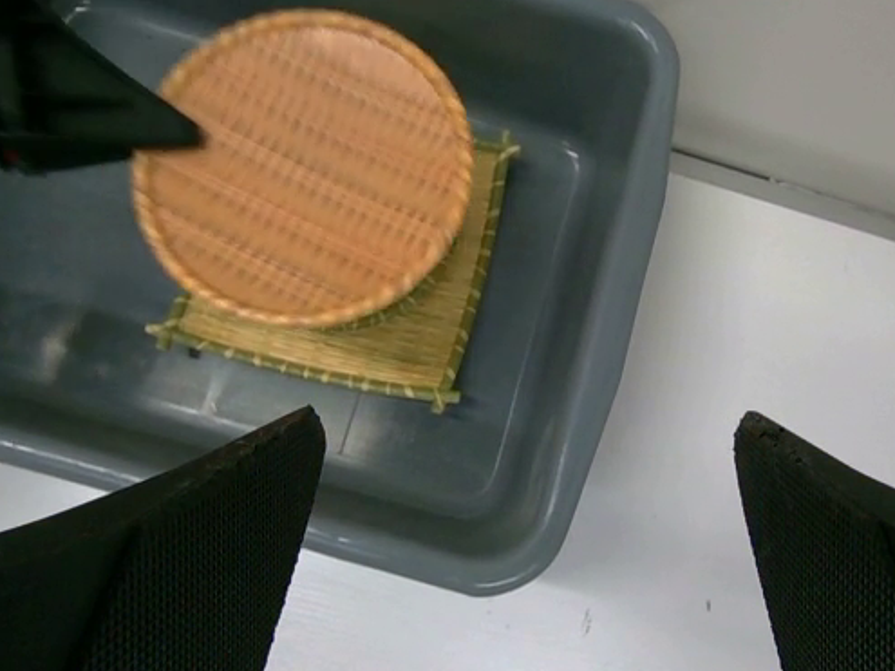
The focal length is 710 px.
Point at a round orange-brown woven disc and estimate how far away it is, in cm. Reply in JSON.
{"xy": [319, 201], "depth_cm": 38.7}
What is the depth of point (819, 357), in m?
0.58
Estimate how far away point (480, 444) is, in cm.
52.7
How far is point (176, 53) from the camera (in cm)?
55.9
